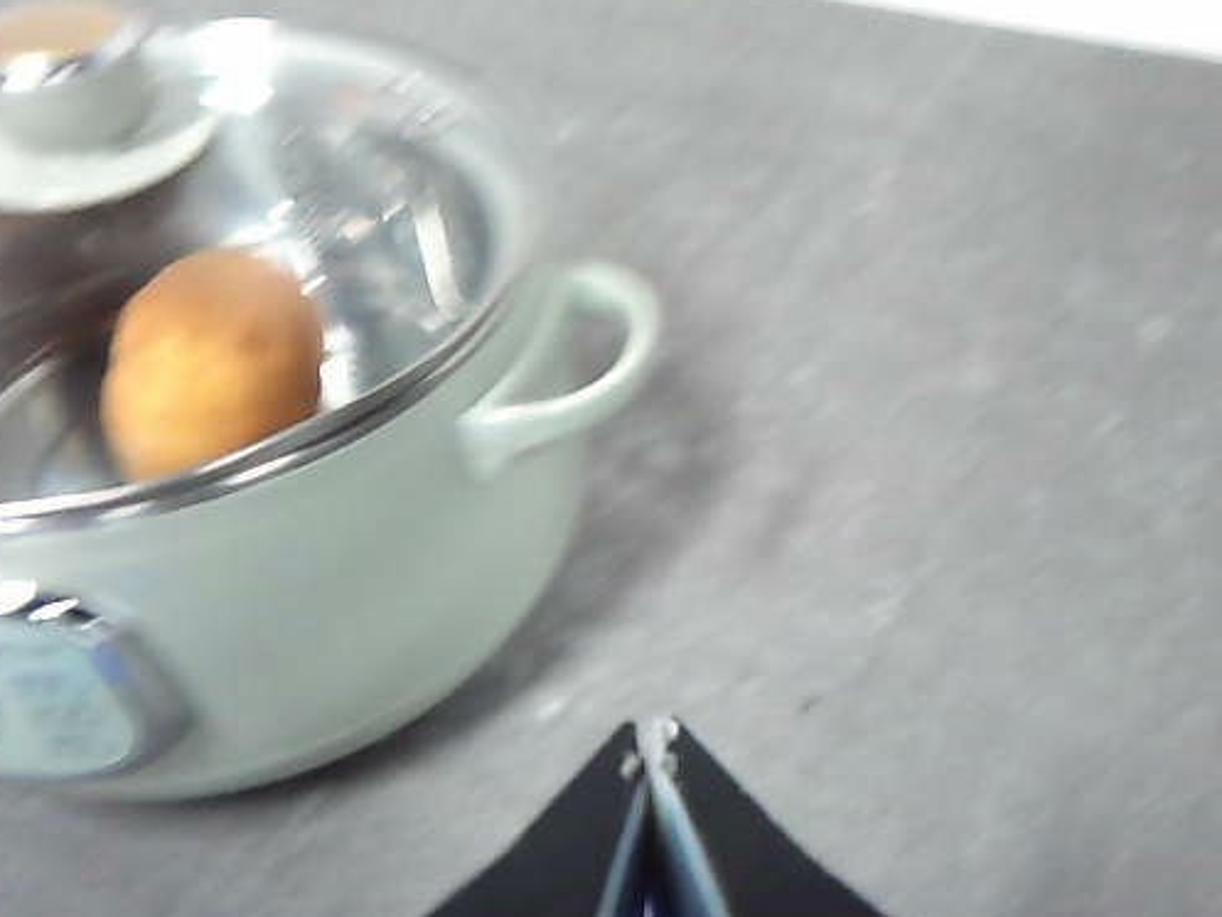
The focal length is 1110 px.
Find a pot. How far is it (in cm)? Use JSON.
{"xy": [215, 625], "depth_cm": 27.7}
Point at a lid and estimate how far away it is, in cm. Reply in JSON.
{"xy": [109, 146], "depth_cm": 29.0}
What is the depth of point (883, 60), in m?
0.67
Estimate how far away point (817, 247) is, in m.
0.55
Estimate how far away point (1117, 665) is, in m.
0.37
